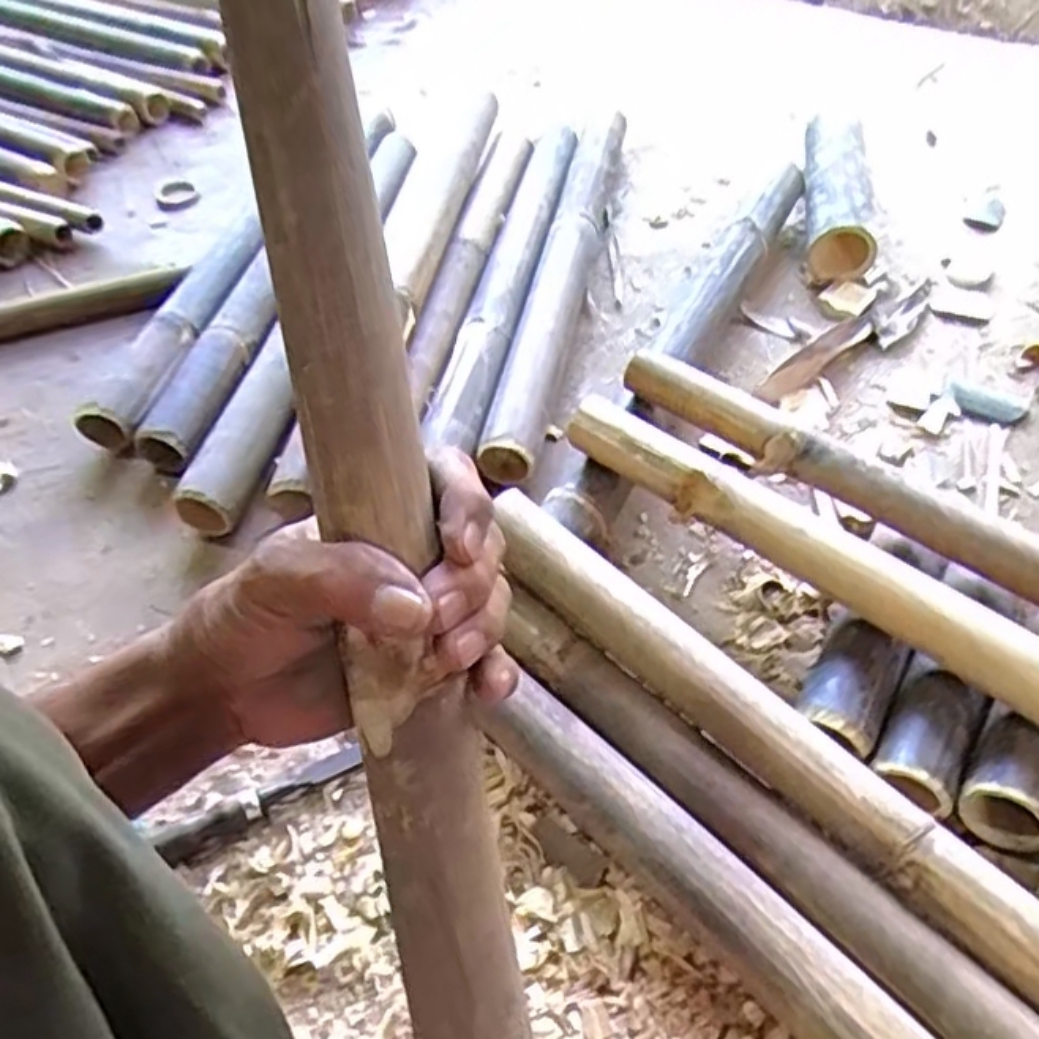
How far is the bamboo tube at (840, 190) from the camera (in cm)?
107.8
